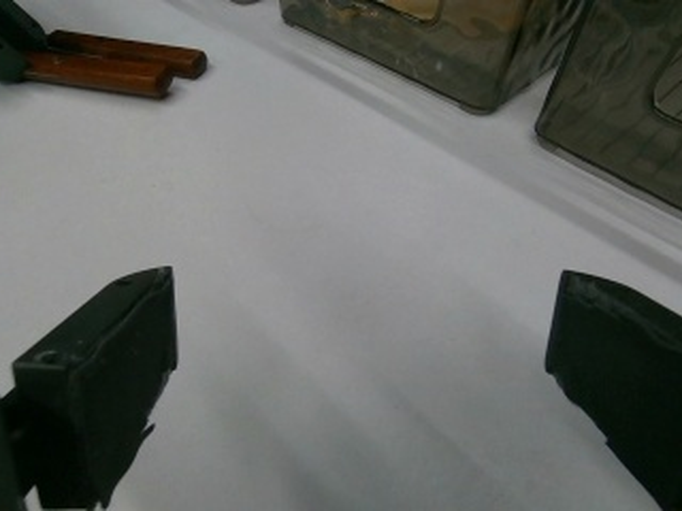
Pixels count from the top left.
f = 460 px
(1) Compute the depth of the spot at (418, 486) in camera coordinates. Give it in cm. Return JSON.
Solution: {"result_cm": 11.7}
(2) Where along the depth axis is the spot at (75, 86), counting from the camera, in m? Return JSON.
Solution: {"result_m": 0.231}
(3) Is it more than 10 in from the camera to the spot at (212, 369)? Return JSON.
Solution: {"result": false}
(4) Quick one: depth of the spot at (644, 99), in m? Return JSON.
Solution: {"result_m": 0.166}
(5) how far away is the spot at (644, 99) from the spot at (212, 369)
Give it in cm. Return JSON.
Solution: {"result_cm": 17.1}
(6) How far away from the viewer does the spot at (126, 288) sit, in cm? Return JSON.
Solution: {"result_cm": 7.9}
